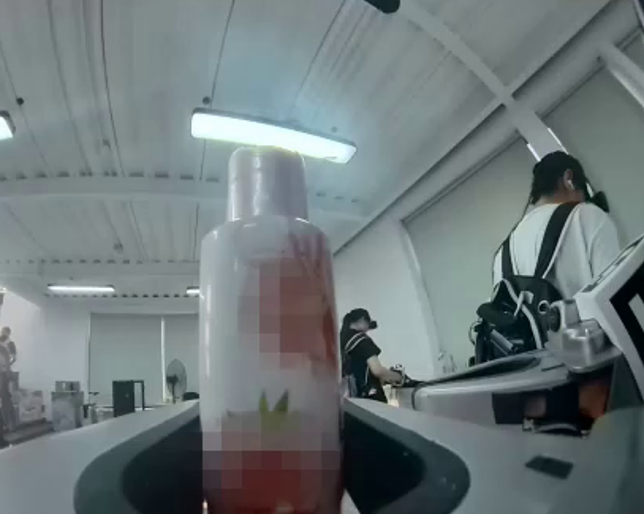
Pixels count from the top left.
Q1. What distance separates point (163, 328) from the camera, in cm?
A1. 418.4 cm.

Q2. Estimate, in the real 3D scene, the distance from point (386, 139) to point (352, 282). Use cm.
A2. I get 202.0 cm.

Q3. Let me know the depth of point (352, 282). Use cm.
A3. 354.9 cm.

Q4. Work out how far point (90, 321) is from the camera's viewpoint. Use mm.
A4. Approximately 3471 mm.

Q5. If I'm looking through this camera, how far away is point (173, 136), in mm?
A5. 1603 mm, roughly.

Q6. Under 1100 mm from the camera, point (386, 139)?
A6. no

